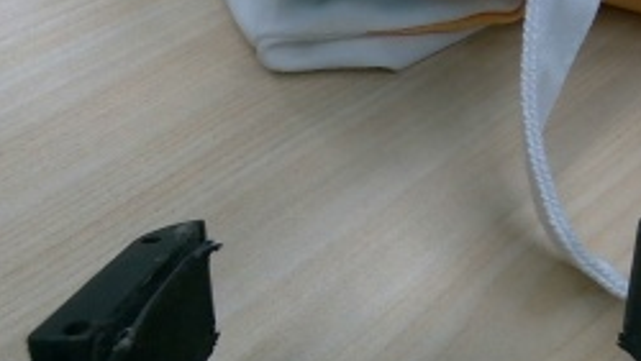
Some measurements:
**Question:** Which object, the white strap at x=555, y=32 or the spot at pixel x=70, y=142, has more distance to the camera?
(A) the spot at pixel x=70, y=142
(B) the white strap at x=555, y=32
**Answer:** A

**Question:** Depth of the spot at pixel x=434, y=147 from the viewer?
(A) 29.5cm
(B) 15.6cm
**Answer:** B

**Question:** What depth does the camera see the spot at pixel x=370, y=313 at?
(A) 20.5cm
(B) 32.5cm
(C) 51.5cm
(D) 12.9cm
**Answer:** D

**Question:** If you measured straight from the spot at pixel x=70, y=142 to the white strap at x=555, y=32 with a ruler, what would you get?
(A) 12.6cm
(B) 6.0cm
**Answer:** A

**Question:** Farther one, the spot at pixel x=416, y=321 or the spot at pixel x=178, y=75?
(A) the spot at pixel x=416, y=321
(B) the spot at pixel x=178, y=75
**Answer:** B

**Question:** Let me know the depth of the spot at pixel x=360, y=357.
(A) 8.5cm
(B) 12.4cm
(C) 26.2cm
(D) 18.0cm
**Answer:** B

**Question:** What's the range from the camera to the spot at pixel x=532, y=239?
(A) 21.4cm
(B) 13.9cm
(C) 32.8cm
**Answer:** B

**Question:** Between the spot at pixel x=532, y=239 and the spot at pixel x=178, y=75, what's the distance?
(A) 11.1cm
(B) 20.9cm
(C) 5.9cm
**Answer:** A

